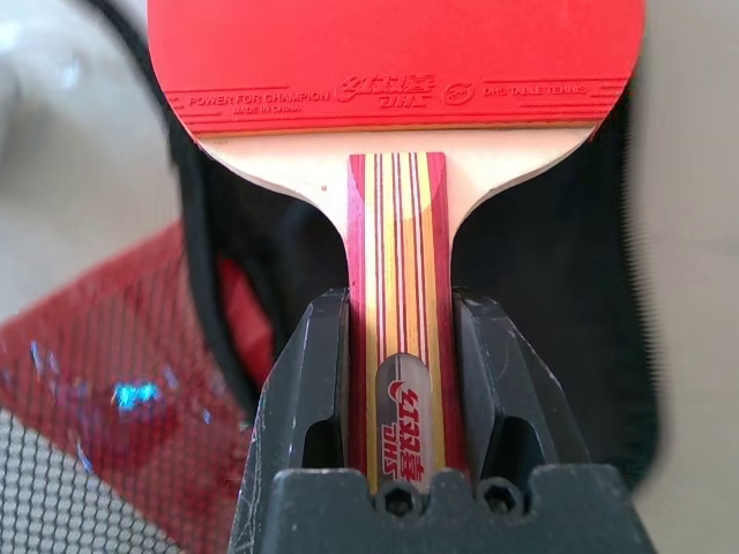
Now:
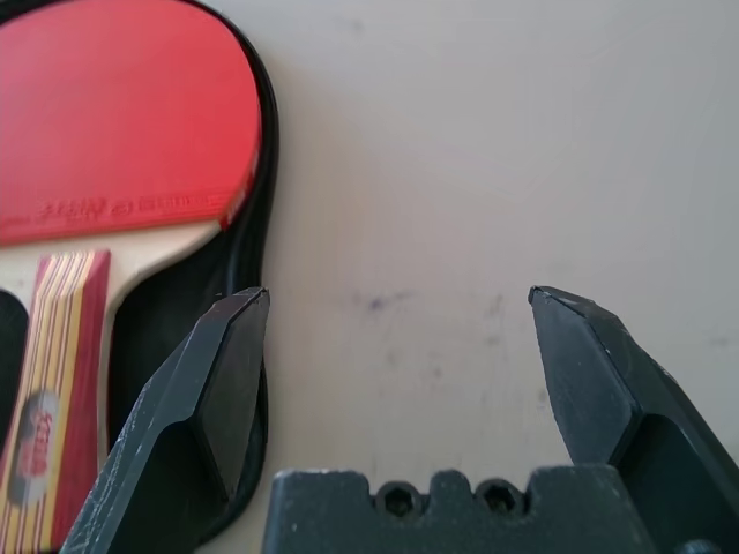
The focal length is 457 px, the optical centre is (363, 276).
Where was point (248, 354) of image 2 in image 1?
on the gripper
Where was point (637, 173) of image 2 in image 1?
out of view
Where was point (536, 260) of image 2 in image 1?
out of view
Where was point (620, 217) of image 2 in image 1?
out of view
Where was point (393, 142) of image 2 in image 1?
out of view
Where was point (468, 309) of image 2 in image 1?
out of view
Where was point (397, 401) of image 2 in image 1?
out of view
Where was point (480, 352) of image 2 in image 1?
out of view
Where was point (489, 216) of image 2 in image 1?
out of view
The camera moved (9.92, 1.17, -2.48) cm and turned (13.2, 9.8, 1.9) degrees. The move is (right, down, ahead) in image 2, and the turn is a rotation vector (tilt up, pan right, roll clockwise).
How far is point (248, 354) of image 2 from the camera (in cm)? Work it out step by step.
Match in image 1: it moves with the camera, so can't triangulate
Estimated depth ≈ 10.3 cm
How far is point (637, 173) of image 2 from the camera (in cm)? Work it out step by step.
Match in image 1: out of view, so can't triangulate
Estimated depth ≈ 22.5 cm
